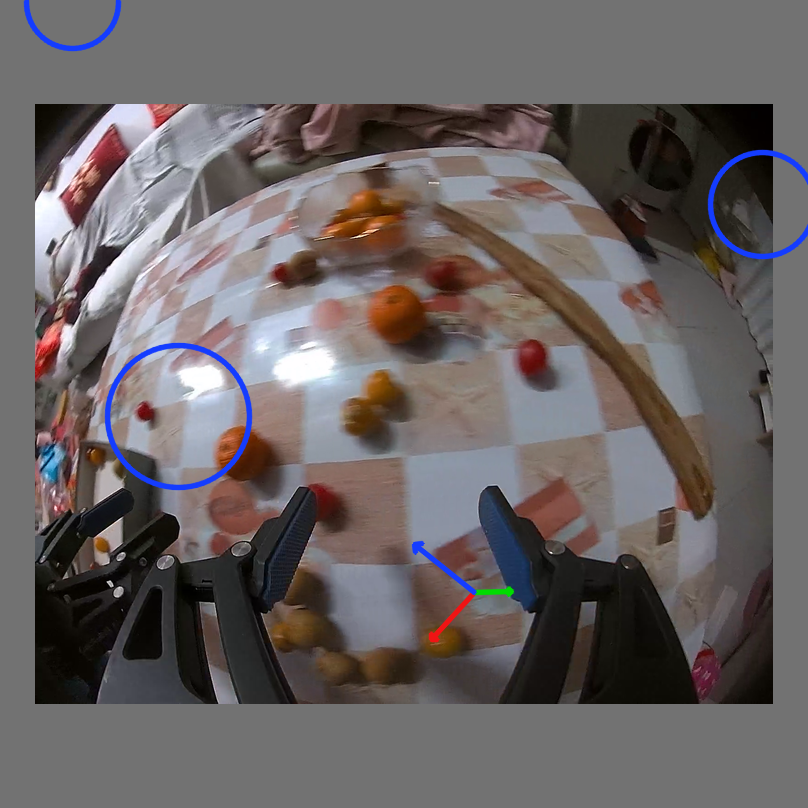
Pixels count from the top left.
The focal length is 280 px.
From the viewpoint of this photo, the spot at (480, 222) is twenty-one centimetres away.
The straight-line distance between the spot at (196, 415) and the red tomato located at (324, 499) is fifteen centimetres.
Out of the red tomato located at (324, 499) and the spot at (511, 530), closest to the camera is the spot at (511, 530).
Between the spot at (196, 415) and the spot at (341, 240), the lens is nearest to the spot at (341, 240).
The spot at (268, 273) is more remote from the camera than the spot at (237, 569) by seventeen centimetres.
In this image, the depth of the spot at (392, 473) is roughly sixteen centimetres.
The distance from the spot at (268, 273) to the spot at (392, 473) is twenty-three centimetres.
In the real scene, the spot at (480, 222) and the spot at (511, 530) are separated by twenty-six centimetres, point to point.
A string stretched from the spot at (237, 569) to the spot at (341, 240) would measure nineteen centimetres.
